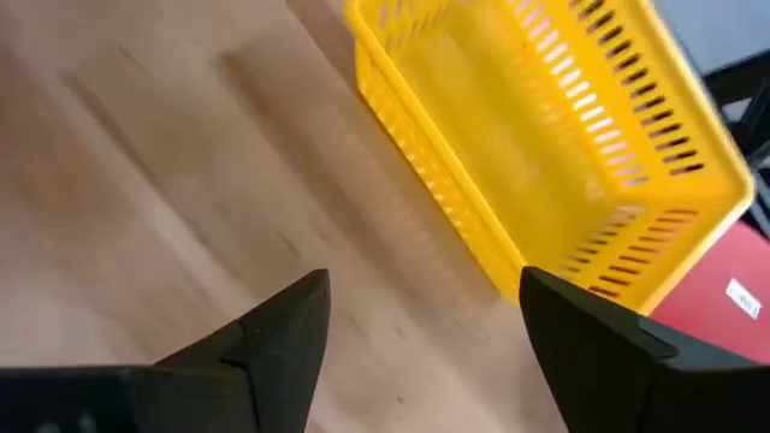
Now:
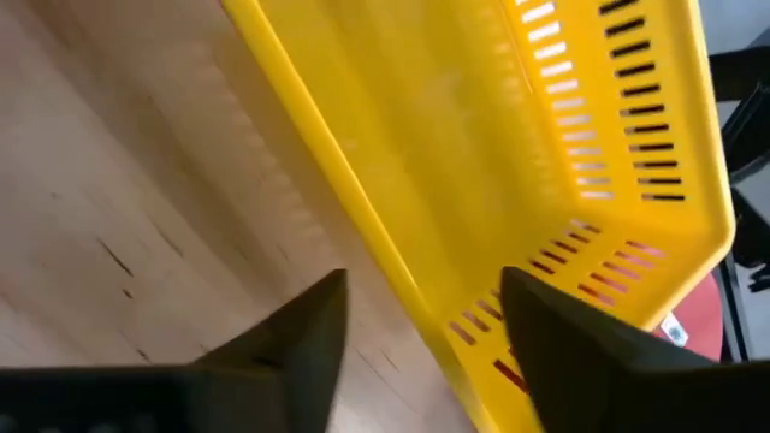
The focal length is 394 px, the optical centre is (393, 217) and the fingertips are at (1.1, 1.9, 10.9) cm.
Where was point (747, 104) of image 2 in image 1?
[758, 98]
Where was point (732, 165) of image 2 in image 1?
[749, 148]
